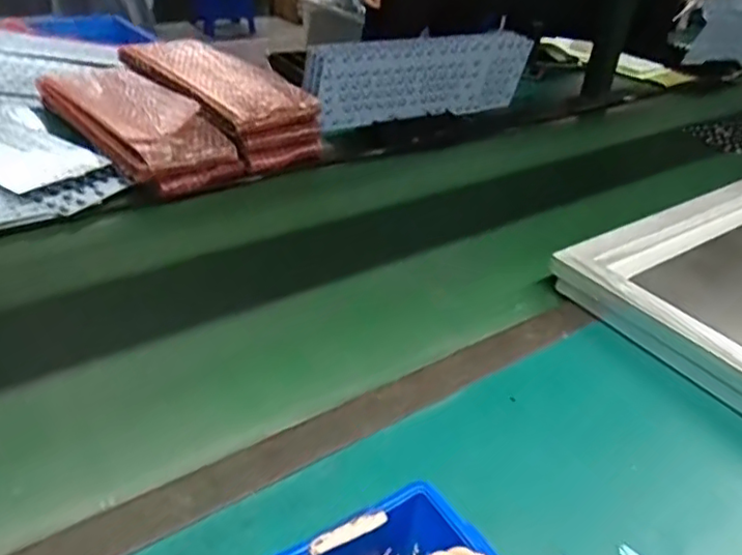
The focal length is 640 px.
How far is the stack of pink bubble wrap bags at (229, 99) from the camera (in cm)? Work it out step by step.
Endpoints: (120, 47), (319, 155)
Real size: about 32.9 cm
Size in pixels = sqrt((319 - 120)^2 + (155 - 47)^2) = 226 px
Distance from the camera = focal length * real size / size in pixels = 640 * 32.9 / 226 = 93.2 cm
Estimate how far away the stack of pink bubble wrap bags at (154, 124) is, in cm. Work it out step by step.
Endpoints: (37, 80), (246, 171)
Real size: about 30.7 cm
Size in pixels = sqrt((246 - 37)^2 + (171 - 80)^2) = 228 px
Distance from the camera = focal length * real size / size in pixels = 640 * 30.7 / 228 = 86.2 cm
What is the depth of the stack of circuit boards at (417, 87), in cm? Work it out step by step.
Endpoints: (302, 86), (529, 57)
Real size: about 32.8 cm
Size in pixels = sqrt((529 - 302)^2 + (86 - 57)^2) = 229 px
Distance from the camera = focal length * real size / size in pixels = 640 * 32.8 / 229 = 91.7 cm
